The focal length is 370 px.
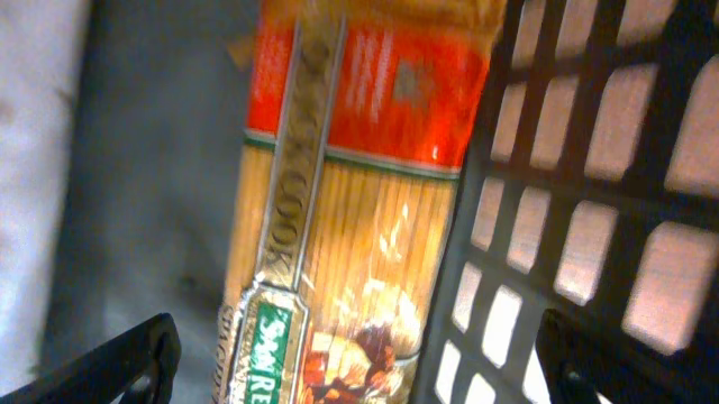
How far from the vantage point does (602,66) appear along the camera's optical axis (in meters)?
0.09

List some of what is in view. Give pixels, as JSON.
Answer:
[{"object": "mesh wall", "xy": [562, 202]}, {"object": "orange pasta pack", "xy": [360, 168]}]

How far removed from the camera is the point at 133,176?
0.15 m

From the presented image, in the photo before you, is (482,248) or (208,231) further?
(208,231)

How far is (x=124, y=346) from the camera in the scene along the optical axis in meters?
0.08

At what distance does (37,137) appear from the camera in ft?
0.45

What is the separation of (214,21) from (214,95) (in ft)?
0.10

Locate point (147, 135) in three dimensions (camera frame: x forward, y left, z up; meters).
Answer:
(0.150, 0.088, 0.028)

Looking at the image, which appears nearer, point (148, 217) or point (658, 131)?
point (658, 131)

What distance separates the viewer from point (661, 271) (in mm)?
78

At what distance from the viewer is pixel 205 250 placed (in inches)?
6.35

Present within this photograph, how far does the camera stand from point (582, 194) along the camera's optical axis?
97 mm

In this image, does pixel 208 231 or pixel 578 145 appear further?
pixel 208 231

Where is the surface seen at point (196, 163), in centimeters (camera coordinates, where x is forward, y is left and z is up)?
(15.4, 7.0, 1.7)

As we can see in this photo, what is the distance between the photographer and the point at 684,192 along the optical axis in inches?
2.93

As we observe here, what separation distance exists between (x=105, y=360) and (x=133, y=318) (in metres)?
0.10

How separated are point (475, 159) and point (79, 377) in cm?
13.2

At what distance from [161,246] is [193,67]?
0.08m
